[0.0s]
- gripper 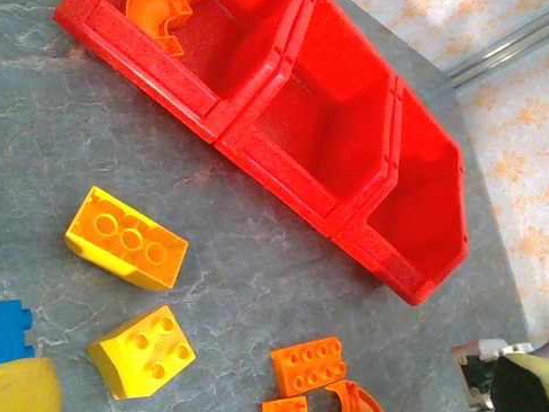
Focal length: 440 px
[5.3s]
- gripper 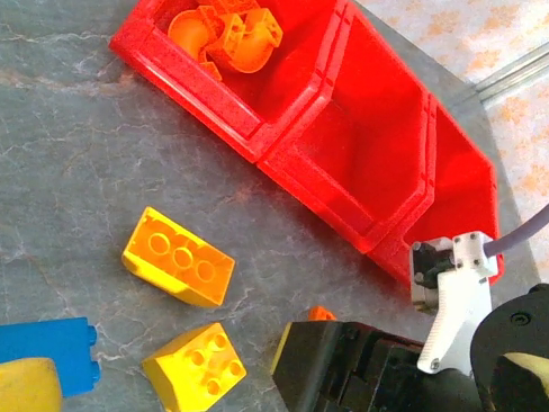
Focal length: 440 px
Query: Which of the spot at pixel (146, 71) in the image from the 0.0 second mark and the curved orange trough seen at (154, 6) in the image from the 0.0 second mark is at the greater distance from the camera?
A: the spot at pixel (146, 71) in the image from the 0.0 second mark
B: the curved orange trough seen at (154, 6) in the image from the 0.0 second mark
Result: B
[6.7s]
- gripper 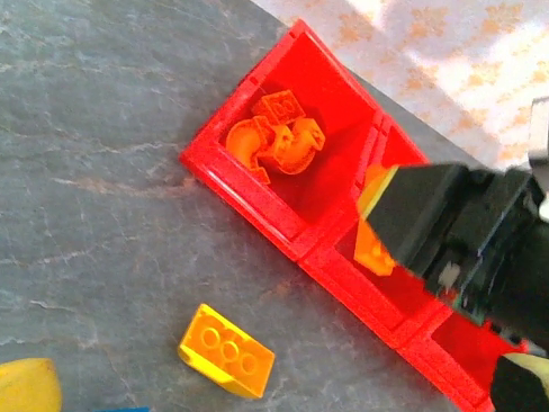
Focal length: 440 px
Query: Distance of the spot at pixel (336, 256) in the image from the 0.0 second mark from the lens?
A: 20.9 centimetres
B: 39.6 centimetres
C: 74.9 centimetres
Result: B
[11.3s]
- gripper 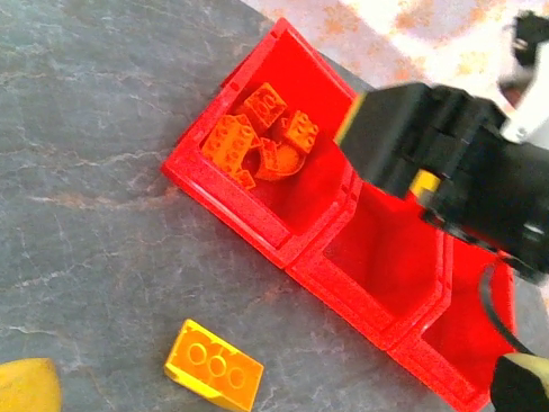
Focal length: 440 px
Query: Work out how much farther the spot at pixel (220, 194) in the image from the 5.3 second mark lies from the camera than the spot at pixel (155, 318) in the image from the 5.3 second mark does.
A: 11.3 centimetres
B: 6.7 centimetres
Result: B
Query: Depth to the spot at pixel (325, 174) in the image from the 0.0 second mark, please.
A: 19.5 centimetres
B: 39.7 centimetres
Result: B
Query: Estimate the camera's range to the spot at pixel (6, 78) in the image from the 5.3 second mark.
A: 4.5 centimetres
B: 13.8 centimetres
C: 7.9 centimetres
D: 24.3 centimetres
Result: D
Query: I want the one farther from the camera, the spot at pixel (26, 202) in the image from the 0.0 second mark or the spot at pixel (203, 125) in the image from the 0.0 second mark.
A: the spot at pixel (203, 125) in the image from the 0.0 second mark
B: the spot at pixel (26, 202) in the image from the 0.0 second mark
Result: A
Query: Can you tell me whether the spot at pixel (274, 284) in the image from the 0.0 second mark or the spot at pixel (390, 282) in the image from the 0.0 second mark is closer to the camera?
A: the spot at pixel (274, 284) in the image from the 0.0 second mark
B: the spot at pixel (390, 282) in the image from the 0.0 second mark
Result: A
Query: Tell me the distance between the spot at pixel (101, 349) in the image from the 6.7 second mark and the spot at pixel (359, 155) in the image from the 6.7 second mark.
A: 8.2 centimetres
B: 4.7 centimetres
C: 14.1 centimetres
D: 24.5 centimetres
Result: D
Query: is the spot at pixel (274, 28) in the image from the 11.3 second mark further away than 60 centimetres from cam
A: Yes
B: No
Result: B
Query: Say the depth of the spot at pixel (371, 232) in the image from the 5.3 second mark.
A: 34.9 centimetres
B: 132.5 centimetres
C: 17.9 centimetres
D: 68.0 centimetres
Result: A
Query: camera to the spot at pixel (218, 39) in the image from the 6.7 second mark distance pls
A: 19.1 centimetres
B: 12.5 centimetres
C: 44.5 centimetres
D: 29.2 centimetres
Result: C
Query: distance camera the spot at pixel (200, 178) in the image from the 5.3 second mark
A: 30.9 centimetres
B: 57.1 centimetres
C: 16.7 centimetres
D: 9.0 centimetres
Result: A
